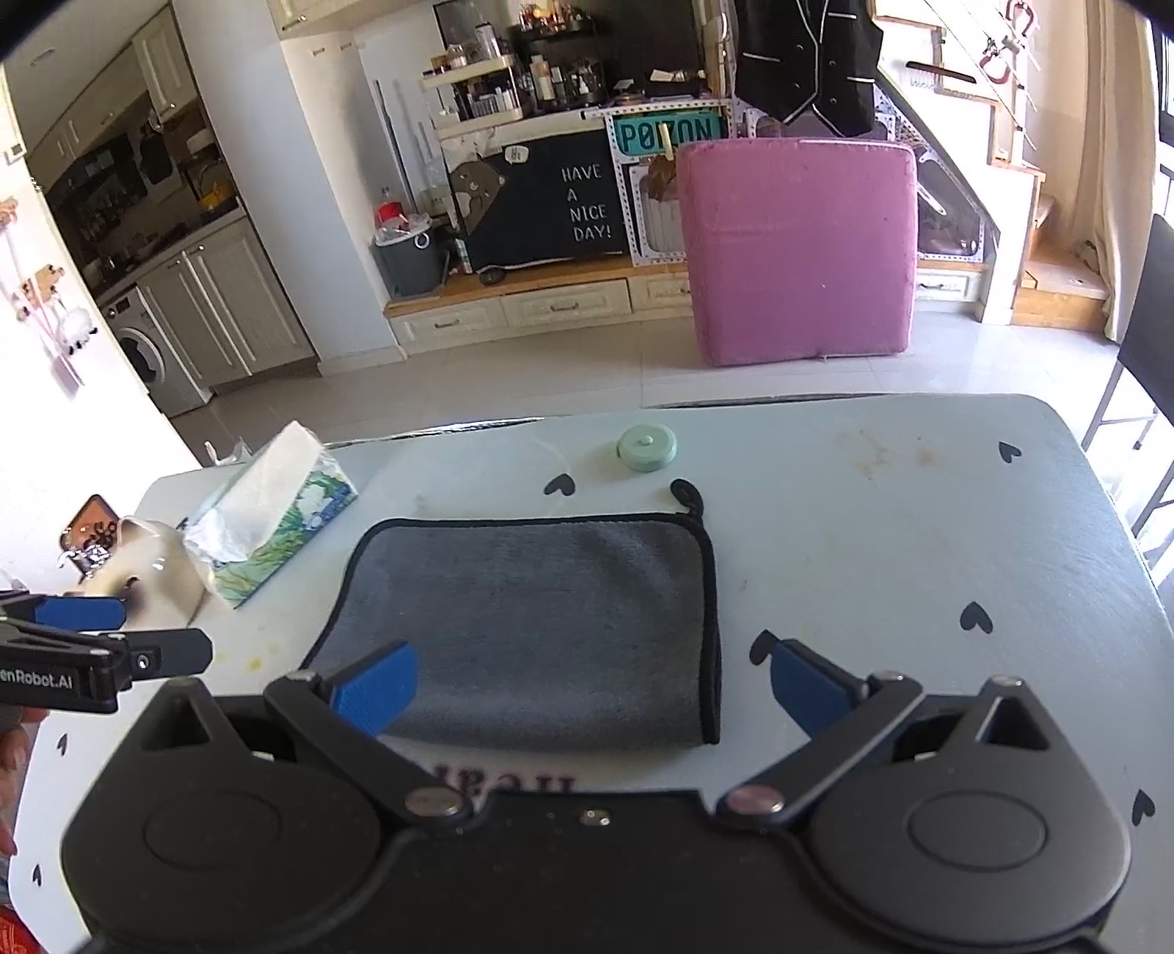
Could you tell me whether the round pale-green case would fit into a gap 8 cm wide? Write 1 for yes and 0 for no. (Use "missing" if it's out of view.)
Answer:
1
